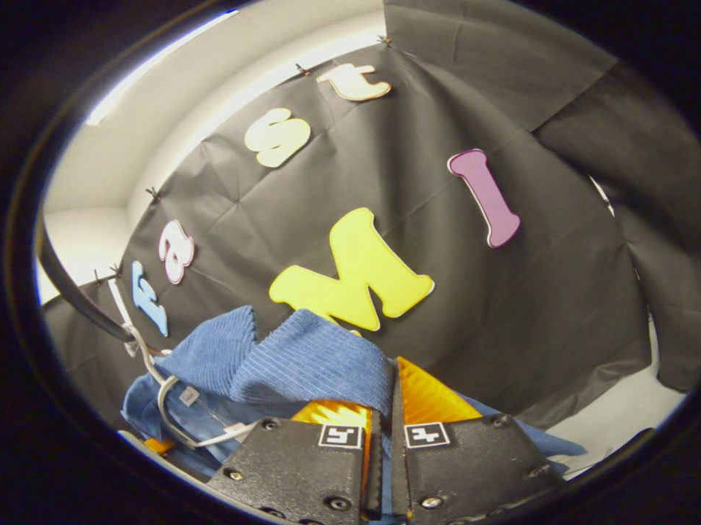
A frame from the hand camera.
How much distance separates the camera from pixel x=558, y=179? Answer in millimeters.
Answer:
Approximately 442 millimeters.
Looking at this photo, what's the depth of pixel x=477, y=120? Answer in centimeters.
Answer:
Approximately 49.9 centimeters.
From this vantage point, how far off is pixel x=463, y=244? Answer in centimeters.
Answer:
Approximately 52.8 centimeters.
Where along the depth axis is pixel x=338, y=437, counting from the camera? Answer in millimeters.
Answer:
Approximately 59 millimeters.
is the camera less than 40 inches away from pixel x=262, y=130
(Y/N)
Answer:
Y.
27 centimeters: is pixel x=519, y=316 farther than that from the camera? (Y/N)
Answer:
Y.
